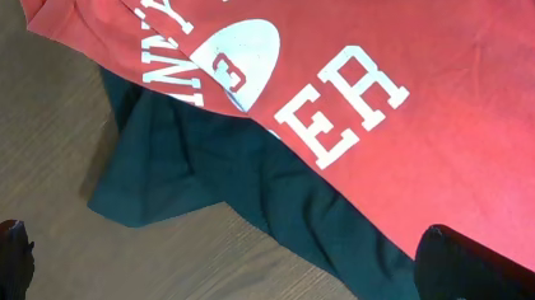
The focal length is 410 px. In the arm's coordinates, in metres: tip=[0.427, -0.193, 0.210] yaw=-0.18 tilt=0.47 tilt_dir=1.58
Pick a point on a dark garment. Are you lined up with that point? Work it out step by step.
Dark garment: at (199, 158)
Where the gripper would land: (251, 149)
Error right in the picture: about -0.038 m
Error up in the picture: about -0.008 m
Picture right, in the arm's axes = (cos(yaw), sin(yaw)) = (cos(-0.18), sin(-0.18)) = (0.984, -0.179)
Picture up, in the arm's axes = (-sin(yaw), cos(yaw)) = (0.179, 0.984)
Move = error right * picture right + error up * picture up = -0.038 * (0.984, -0.179) + (-0.008) * (0.179, 0.984) = (-0.039, -0.001) m
Goal = tip + move = (0.427, -0.193) + (-0.039, -0.001) = (0.388, -0.194) m
Distance to move = sqrt((-0.039)^2 + (-0.001)^2) = 0.039 m
Lined up (within 0.02 m)? 0.039 >= 0.02, so no
